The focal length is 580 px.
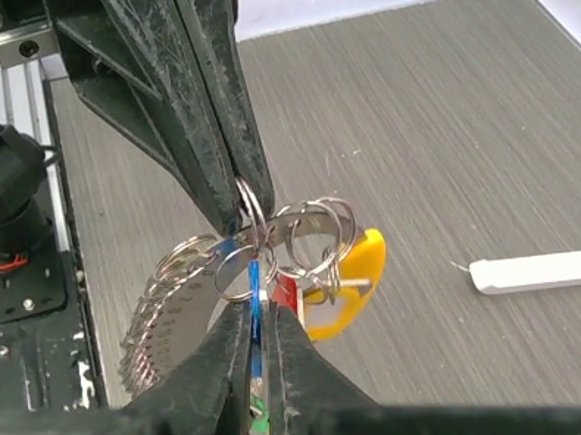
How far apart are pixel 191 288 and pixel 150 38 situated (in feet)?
0.219

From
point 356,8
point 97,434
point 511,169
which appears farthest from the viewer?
point 356,8

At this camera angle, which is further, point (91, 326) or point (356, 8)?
point (356, 8)

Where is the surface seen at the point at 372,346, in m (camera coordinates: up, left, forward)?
(-0.122, -0.078, 0.546)

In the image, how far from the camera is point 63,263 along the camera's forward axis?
0.583 m

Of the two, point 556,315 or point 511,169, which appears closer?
point 556,315

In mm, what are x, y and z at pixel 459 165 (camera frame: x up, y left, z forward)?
(60, -197, 685)

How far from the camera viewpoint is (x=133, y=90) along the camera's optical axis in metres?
0.171

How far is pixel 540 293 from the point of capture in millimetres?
586

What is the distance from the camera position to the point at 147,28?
0.430 feet

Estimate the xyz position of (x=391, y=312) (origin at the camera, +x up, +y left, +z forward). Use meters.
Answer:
(-0.094, -0.099, 0.569)

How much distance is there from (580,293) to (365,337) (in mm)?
226

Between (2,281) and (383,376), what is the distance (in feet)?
1.263

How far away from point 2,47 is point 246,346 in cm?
12.2

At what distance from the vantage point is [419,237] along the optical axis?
62.3 cm

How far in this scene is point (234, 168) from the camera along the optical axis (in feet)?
0.473

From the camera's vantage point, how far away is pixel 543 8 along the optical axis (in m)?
0.874

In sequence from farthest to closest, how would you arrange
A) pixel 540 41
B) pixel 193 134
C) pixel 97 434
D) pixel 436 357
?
pixel 540 41, pixel 436 357, pixel 193 134, pixel 97 434

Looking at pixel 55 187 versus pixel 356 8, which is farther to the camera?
pixel 356 8

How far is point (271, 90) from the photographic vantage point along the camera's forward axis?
75.5 centimetres

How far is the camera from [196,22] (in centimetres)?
13.5

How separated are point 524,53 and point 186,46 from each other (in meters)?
0.780
